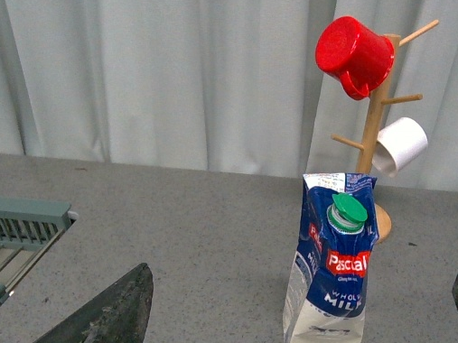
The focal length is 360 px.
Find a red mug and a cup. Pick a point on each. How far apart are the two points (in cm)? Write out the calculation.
Red mug: at (356, 56), depth ≈ 40.2 cm
Cup: at (403, 140), depth ≈ 52.2 cm
Offset in the image plane ≈ 12.1 cm
Depth offset = 52.2 - 40.2 = 12.0 cm
Distance = sqrt(offset in the image plane^2 + depth offset^2) = sqrt(12.1^2 + 12.0^2) = 17.0 cm
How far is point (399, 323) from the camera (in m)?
0.436
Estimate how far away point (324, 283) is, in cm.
29.6
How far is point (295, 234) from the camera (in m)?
0.573
